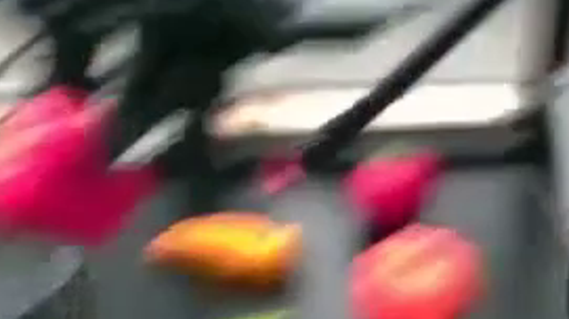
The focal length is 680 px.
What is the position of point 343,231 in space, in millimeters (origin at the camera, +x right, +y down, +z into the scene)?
(51, 63, 593)

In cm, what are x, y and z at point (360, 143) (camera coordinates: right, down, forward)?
(7.9, -1.6, 71.7)

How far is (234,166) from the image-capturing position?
69.8 cm

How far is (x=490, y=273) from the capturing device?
1.760 feet

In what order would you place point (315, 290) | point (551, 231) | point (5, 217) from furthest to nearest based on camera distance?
point (551, 231)
point (315, 290)
point (5, 217)

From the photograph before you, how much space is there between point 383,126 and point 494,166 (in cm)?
12.6

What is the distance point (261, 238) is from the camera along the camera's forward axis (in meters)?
0.534

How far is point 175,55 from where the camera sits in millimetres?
329

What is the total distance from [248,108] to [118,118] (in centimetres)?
48.2

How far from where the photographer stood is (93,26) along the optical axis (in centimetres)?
37.0

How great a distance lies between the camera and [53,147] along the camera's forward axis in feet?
0.994

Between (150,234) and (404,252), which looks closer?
(404,252)

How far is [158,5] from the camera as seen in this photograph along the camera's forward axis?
1.019 feet

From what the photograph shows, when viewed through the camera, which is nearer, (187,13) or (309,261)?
(187,13)

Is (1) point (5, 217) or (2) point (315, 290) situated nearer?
(1) point (5, 217)

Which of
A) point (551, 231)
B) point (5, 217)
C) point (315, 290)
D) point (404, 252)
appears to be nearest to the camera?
point (5, 217)

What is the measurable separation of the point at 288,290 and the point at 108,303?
140 mm

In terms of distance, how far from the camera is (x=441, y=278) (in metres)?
0.451

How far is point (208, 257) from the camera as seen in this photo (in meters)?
0.543

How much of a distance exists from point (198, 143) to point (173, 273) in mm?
200

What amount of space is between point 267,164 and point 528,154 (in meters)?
0.266

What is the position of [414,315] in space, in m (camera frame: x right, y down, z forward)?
(0.085, 0.103, 0.448)

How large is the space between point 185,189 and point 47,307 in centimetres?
58.0
